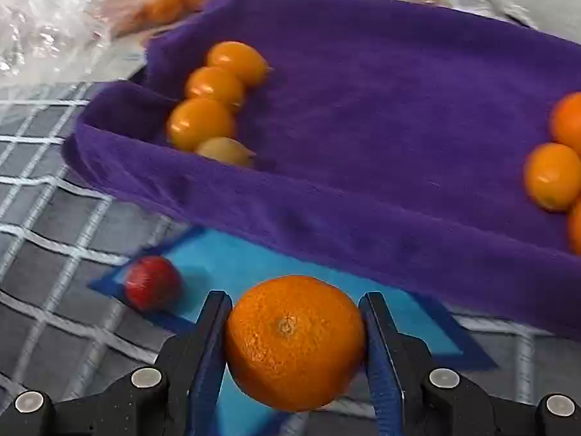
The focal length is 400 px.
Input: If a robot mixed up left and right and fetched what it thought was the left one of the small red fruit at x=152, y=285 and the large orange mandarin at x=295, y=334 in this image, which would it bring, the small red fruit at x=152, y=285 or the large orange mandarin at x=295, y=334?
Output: The large orange mandarin
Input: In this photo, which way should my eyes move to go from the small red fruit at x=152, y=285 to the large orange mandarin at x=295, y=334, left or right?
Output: Right
